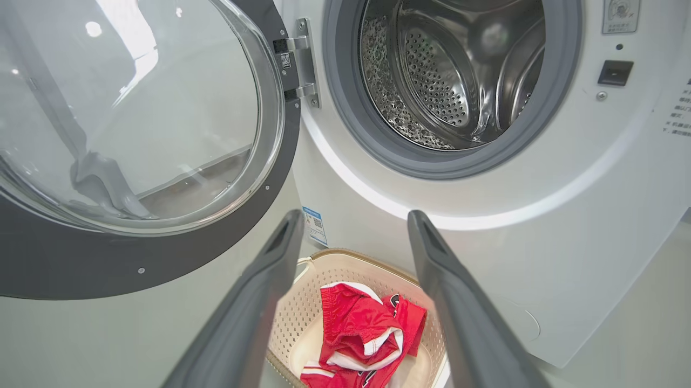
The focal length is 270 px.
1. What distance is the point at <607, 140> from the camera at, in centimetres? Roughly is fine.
26
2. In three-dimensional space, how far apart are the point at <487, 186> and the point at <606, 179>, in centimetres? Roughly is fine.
13
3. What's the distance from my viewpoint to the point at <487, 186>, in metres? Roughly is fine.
0.37
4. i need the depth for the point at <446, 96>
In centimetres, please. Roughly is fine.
70
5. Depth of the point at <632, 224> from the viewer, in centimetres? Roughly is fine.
27
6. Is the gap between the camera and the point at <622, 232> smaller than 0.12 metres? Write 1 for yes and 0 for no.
0
